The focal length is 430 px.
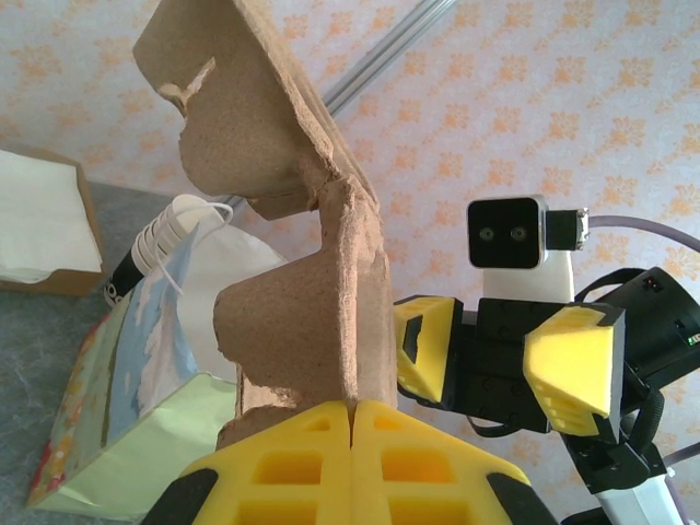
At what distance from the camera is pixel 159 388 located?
13.11 inches

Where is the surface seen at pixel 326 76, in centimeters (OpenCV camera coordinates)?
(-3.6, -37.5, 85.6)

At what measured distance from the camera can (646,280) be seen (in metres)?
0.273

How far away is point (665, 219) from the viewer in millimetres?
662

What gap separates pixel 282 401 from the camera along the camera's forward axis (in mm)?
106

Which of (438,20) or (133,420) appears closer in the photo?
(133,420)

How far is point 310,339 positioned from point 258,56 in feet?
0.234

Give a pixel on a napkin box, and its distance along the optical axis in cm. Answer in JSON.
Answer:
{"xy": [33, 220], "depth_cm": 54.8}

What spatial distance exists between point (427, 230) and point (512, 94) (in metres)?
0.286

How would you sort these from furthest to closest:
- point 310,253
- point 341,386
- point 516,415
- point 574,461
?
1. point 310,253
2. point 574,461
3. point 516,415
4. point 341,386

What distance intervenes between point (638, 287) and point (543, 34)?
2.106 ft

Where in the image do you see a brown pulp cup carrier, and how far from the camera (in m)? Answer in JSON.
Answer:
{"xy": [295, 273], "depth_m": 0.101}

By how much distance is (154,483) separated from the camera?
1.315 feet

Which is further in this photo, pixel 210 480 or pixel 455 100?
pixel 455 100

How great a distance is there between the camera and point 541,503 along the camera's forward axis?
0.183ft

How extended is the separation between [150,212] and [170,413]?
559 millimetres

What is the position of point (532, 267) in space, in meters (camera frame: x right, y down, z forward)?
(0.105, 0.002, 0.240)

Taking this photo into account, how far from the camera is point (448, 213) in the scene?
0.820m

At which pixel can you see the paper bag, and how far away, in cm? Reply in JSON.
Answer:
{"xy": [131, 416], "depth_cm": 34.4}

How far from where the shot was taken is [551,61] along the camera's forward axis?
2.415ft
